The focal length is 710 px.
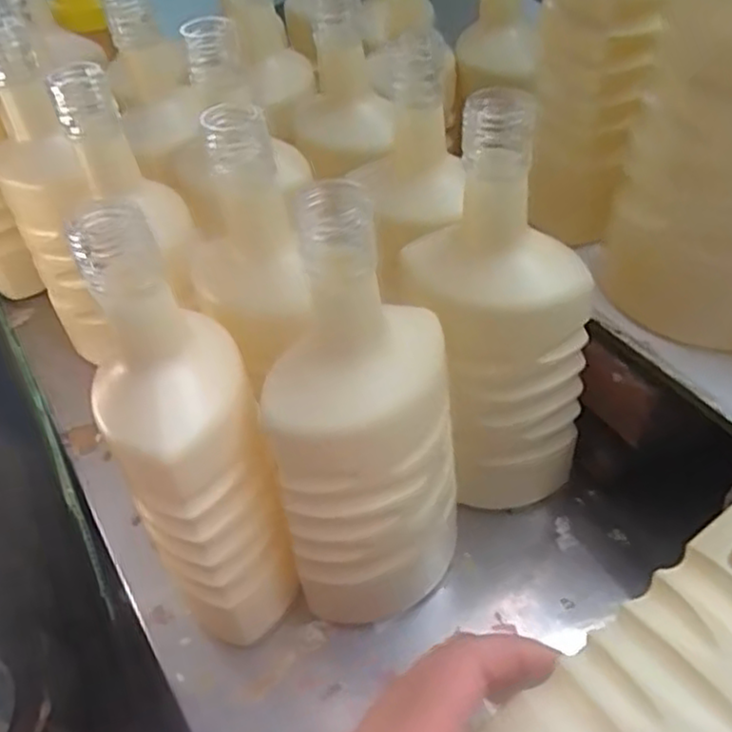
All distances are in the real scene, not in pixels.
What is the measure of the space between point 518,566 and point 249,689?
0.172 metres

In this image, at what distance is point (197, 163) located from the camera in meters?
0.451

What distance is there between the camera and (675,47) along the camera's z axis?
315 mm

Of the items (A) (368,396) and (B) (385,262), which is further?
(B) (385,262)

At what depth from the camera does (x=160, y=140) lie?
472 mm

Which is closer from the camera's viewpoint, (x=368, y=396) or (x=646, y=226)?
(x=368, y=396)

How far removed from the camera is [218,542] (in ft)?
1.091

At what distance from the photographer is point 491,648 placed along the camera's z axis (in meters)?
0.277

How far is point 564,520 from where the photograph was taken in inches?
17.41

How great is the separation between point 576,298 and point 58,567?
0.753 m

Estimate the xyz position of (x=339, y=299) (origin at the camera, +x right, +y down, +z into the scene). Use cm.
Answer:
(-1.0, -2.6, 27.9)

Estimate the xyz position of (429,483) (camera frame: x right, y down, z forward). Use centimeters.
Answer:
(3.1, 5.8, 34.7)

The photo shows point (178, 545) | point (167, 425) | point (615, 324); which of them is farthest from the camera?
point (615, 324)

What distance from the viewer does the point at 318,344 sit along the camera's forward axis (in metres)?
0.302

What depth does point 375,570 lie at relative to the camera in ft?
1.205

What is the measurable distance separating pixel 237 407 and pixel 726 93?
24.4 cm

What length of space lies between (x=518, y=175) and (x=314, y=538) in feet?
0.641

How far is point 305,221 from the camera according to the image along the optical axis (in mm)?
274

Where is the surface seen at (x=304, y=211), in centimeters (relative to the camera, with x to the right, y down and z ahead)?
(-2.4, -6.0, 27.4)

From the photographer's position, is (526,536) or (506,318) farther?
(526,536)

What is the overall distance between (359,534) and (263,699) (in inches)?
4.86

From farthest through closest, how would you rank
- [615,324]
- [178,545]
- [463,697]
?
[615,324]
[178,545]
[463,697]

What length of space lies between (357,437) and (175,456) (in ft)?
0.251
